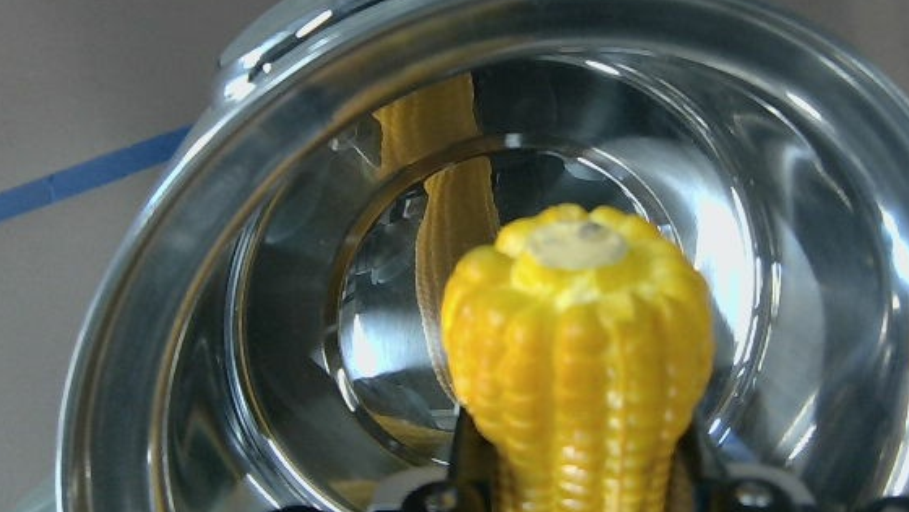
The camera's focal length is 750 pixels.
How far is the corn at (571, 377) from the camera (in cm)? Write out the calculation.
Physical size ~ 4.5 cm
Edges: (452, 377), (708, 377)
Size in the image = 708 - 452 = 256 px
Depth = focal length * physical size / size in the image = 750 * 4.5 / 256 = 13.2 cm
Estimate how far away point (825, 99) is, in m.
0.185
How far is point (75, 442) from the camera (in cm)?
15.7
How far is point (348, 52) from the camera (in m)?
0.157
